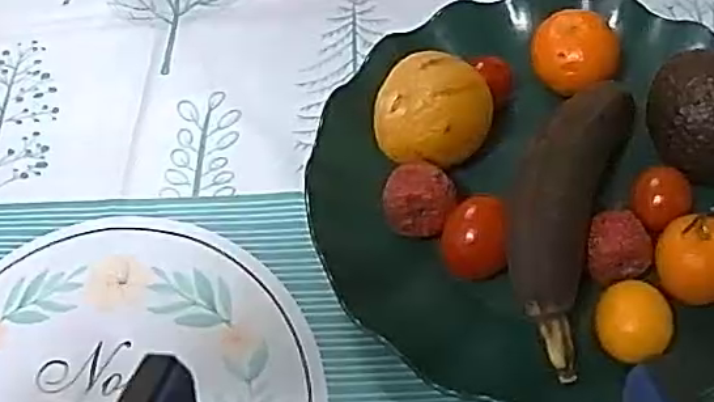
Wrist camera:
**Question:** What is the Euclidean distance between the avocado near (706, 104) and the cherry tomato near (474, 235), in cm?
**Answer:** 11.7 centimeters

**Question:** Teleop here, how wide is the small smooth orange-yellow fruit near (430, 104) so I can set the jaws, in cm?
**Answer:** 5.2 centimeters

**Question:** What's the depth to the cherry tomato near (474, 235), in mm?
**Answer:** 323 millimeters

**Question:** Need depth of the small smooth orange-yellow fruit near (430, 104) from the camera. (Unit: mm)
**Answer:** 345 millimeters

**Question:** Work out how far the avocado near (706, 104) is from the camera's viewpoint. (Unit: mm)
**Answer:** 331 millimeters

